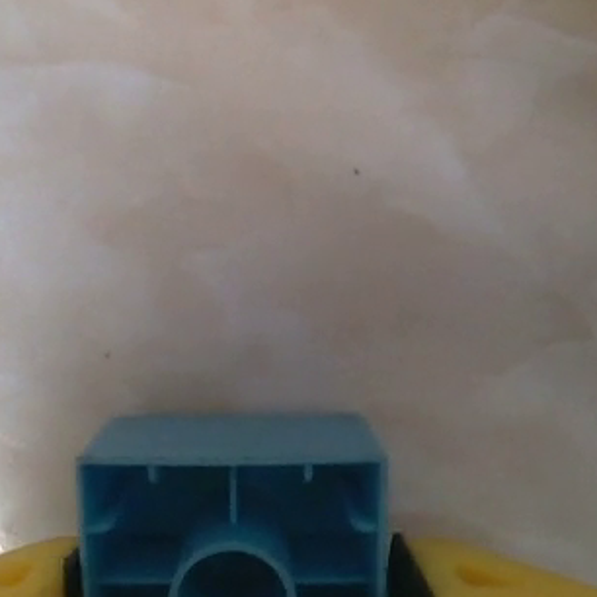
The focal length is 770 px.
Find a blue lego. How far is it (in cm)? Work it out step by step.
Location: (233, 531)
Endpoints: (82, 579), (383, 579)
Size in the image = 383 - 82 = 301 px
True size ~ 3.2 cm
Distance from the camera = focal length * true size / size in the image = 770 * 3.2 / 301 = 8.2 cm
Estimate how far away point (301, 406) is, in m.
0.100
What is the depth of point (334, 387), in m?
0.100
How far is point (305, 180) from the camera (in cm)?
9.8
